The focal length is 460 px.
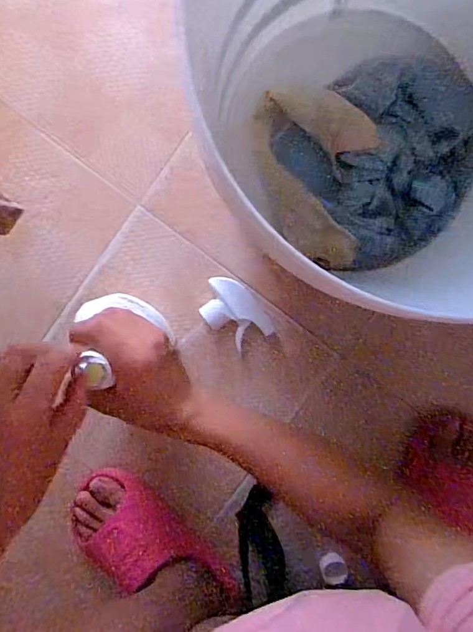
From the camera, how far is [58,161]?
1.754 feet

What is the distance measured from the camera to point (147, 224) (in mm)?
532

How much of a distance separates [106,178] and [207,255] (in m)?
0.147

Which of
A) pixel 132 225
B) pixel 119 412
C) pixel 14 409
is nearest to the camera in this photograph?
pixel 14 409

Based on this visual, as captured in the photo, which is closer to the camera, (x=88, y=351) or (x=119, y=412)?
(x=88, y=351)

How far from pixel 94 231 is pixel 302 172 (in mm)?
249

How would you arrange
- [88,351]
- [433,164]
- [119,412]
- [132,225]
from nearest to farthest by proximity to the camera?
1. [88,351]
2. [119,412]
3. [433,164]
4. [132,225]

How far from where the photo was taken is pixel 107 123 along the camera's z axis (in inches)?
20.46

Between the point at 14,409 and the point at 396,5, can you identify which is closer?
the point at 14,409

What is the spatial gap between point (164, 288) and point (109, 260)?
7.2cm

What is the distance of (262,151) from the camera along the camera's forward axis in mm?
494

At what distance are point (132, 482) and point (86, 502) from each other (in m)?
0.057

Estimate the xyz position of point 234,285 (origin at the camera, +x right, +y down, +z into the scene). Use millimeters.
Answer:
(-2, -34, 522)

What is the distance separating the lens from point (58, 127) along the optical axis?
20.78 inches

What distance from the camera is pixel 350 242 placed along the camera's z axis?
1.589ft

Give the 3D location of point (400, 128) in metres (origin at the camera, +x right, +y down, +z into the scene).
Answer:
(0.168, -0.192, 0.470)

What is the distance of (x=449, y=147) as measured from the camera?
465 millimetres

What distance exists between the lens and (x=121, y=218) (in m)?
0.530

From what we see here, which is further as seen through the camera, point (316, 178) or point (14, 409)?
point (316, 178)

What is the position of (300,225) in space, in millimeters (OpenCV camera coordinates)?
(70, -99, 501)

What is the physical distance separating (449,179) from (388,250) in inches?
3.69

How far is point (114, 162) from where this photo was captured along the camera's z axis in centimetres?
52.6

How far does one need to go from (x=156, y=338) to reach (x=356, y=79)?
34.0cm
